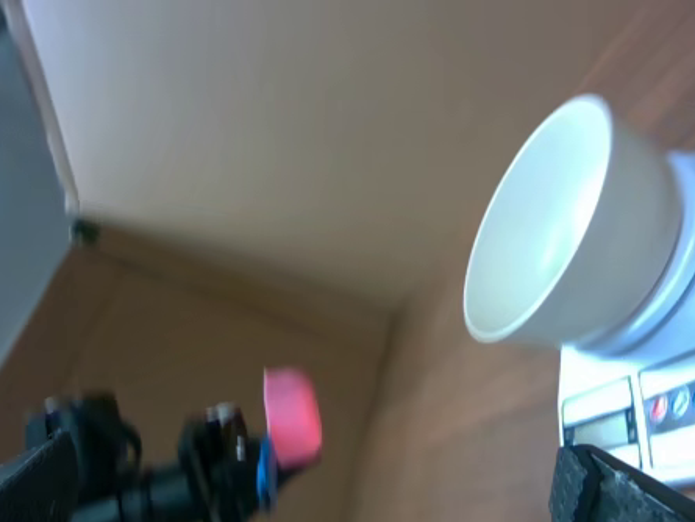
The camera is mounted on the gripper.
fingertip approach offset of the pink scoop: 23.0 cm
the scale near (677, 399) left/right of gripper: right
the white bowl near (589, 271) offset from gripper (L/R): right: 13.8 cm
